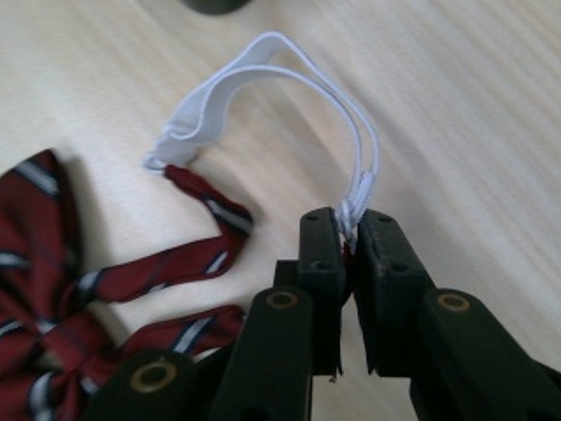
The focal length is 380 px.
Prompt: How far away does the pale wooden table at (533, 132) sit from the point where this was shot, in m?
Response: approximately 0.130 metres

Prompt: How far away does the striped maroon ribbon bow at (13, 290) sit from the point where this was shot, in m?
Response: approximately 0.139 metres

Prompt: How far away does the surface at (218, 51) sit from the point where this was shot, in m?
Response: approximately 0.144 metres

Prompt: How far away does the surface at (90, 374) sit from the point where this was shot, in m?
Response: approximately 0.132 metres

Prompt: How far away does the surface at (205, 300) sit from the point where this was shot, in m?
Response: approximately 0.142 metres

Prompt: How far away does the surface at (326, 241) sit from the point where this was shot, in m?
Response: approximately 0.086 metres

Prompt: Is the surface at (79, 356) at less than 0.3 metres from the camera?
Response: yep

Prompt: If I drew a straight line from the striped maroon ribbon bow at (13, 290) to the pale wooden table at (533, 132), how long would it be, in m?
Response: approximately 0.193 metres

